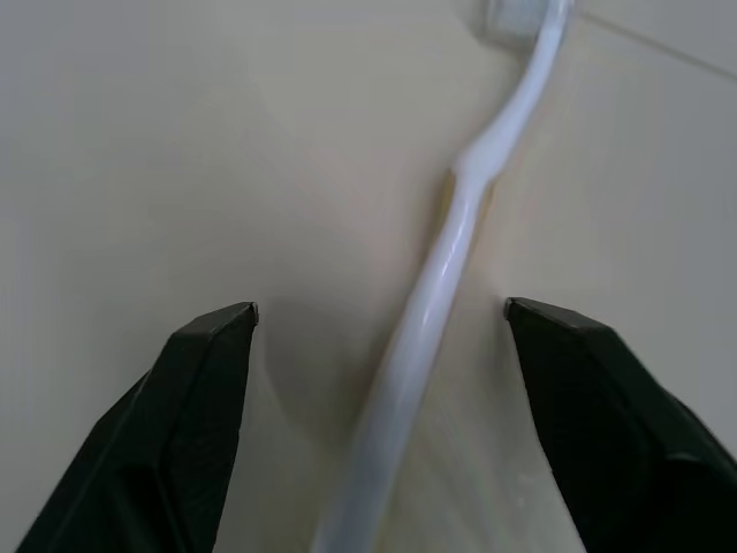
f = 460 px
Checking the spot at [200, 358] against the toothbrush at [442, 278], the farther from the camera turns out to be the toothbrush at [442, 278].
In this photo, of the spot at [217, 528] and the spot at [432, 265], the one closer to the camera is the spot at [217, 528].
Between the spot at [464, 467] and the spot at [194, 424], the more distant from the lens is the spot at [464, 467].
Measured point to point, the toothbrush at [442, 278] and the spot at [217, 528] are 2.5 inches apart.
